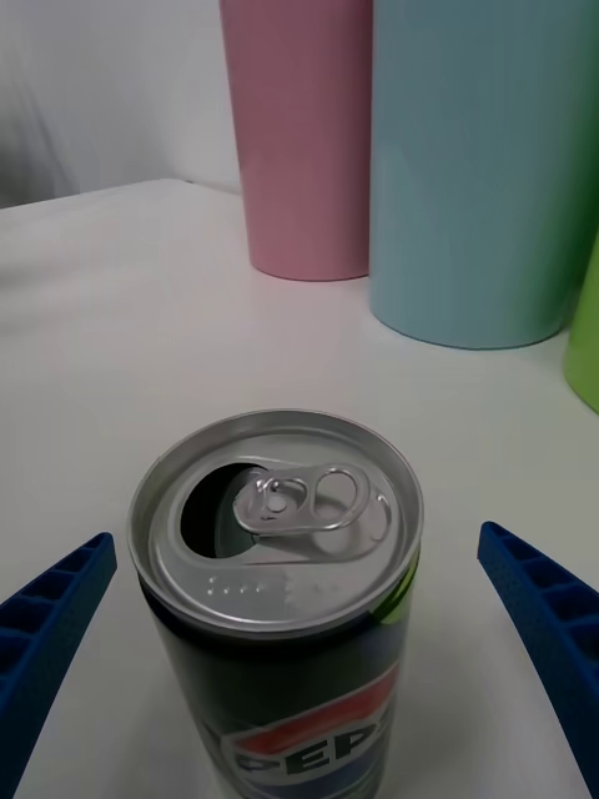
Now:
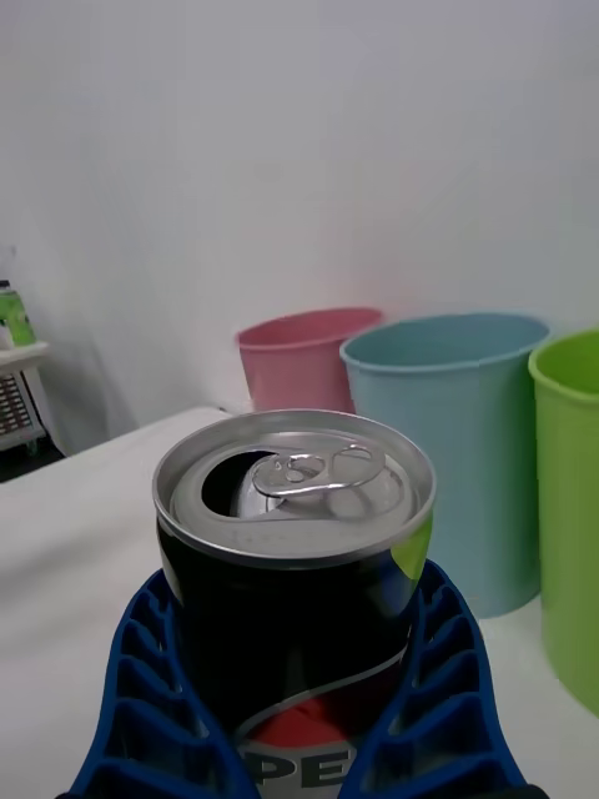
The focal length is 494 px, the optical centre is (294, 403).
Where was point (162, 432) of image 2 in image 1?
[116, 198]
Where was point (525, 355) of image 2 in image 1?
out of view
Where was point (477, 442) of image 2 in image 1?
[553, 65]
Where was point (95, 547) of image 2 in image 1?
[22, 280]
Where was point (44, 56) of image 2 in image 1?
out of view
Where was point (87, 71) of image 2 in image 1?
out of view
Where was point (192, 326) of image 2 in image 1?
[159, 64]
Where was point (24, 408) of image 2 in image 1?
out of view
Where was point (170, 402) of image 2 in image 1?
[129, 182]
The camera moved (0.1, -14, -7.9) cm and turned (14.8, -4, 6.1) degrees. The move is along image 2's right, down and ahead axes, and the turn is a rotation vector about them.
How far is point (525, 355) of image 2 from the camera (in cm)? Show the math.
In image 1: out of view, so can't triangulate
Depth by eye ≈ 32.3 cm
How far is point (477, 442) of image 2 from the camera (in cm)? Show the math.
In image 1: (553, 65)
Lens distortion: too large to triangulate
Depth by eye ≈ 34.2 cm
